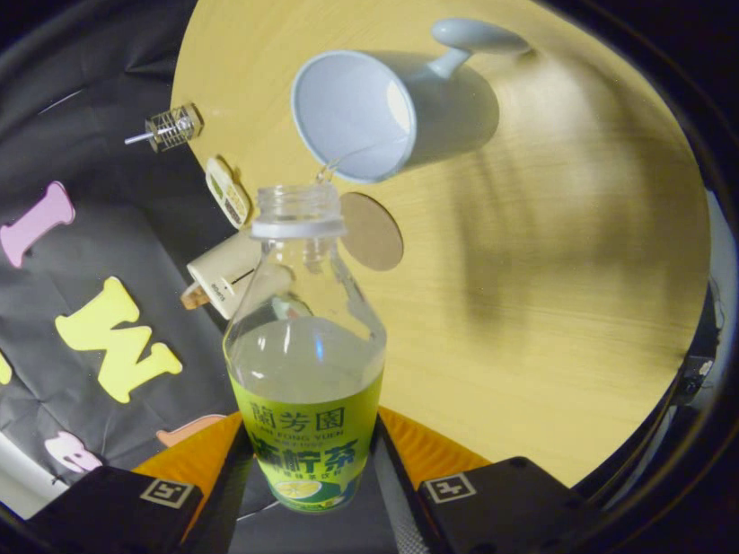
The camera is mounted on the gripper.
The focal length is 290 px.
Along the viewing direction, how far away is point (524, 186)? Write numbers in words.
sixteen centimetres
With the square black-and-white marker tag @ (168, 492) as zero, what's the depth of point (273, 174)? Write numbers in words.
thirty-seven centimetres
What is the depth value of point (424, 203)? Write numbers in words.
twenty-five centimetres
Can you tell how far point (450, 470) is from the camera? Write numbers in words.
seven centimetres
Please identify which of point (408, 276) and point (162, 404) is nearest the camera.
point (408, 276)
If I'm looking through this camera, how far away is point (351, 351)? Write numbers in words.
nine centimetres
